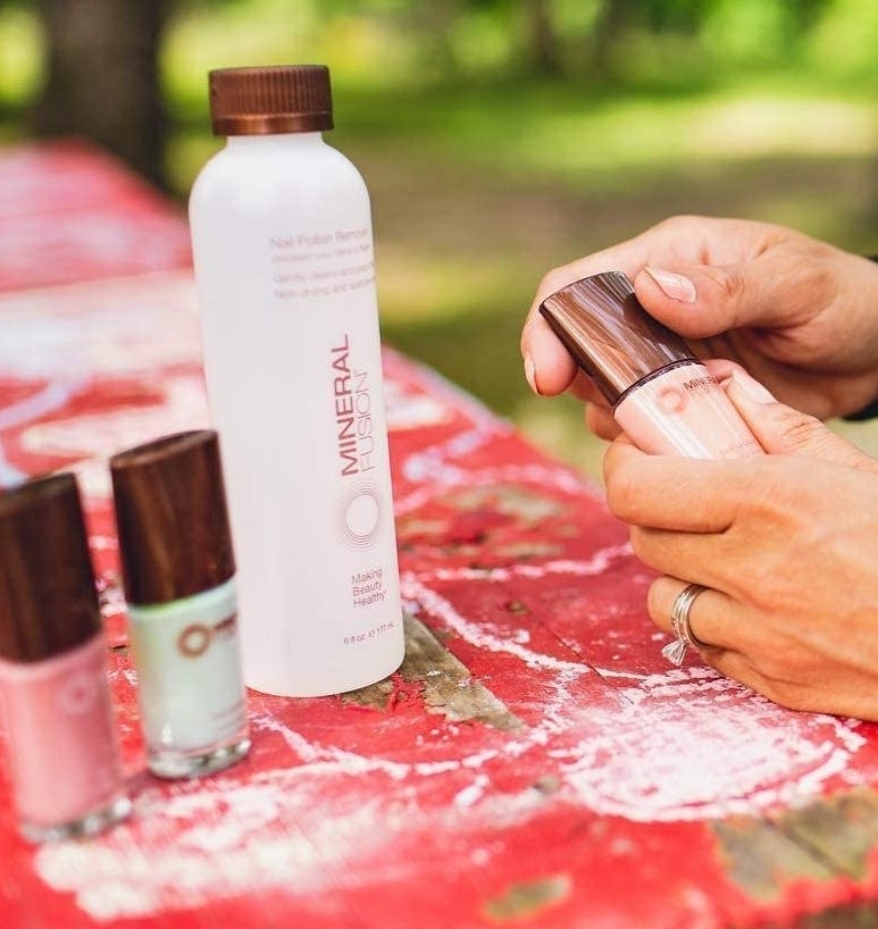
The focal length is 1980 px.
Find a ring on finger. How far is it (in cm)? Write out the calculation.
Location: (683, 625)
Edge pixels: (677, 666), (691, 584)
Apparent span = sqrt((691 - 677)^2 + (666 - 584)^2) = 83 px
Actual span: about 2.2 cm
Distance = focal length * actual span / apparent span = 1980 * 2.2 / 83 = 52.5 cm
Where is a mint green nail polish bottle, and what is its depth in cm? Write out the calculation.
Location: (182, 603)
Edge pixels: (168, 436), (199, 773)
Apparent span = sqrt((199 - 168)^2 + (773 - 436)^2) = 338 px
Actual span: about 7.7 cm
Distance = focal length * actual span / apparent span = 1980 * 7.7 / 338 = 45.1 cm
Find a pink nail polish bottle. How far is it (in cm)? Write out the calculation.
Location: (646, 371)
Edge pixels: (562, 287), (730, 455)
Apparent span = sqrt((730 - 562)^2 + (455 - 287)^2) = 238 px
Actual span: about 6.2 cm
Distance = focal length * actual span / apparent span = 1980 * 6.2 / 238 = 51.6 cm
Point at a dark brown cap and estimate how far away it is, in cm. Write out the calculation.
Location: (172, 518)
Edge pixels: (172, 436), (172, 600)
Apparent span = 600 - 436 = 164 px
Actual span: about 3.6 cm
Distance = focal length * actual span / apparent span = 1980 * 3.6 / 164 = 43.5 cm
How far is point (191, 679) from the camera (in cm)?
45.1
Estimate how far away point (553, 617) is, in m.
0.560
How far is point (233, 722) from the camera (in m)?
0.465
